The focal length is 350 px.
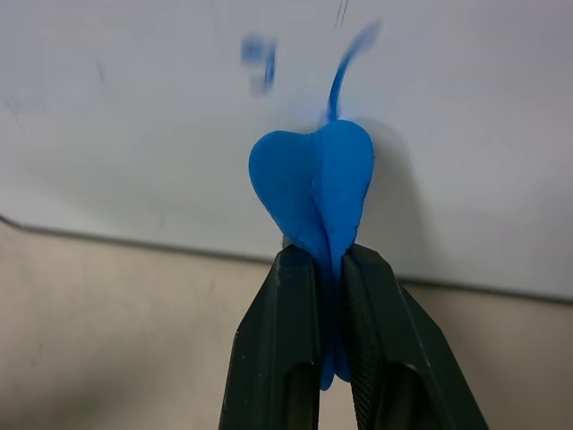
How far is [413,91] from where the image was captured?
93mm

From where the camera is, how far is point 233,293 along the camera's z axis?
16.6 cm

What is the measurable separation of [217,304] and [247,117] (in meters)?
0.09

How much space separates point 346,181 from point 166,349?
0.381ft

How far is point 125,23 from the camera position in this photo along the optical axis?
90 millimetres

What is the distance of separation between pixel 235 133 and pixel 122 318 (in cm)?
10.9

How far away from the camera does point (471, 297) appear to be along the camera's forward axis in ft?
0.51

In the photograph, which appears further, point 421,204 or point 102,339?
point 102,339

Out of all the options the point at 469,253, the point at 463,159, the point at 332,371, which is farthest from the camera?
the point at 469,253

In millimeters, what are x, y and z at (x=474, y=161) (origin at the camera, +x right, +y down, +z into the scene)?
(58, -16, 104)

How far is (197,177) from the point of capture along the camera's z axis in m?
0.13

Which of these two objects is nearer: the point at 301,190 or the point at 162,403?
the point at 301,190

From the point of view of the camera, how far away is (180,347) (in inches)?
6.17

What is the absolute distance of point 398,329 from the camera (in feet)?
0.21

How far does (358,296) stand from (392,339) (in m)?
0.01

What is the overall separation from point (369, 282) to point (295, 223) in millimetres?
26

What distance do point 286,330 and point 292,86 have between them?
6.7cm

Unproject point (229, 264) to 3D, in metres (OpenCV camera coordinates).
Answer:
(-0.025, 0.024, 0.172)

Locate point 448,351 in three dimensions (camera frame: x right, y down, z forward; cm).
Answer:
(3.0, 2.4, 6.2)

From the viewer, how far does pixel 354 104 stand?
0.10 metres

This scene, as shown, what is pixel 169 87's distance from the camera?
103 millimetres

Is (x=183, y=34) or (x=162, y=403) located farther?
(x=162, y=403)

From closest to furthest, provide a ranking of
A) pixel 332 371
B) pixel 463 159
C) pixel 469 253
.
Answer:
pixel 332 371 → pixel 463 159 → pixel 469 253
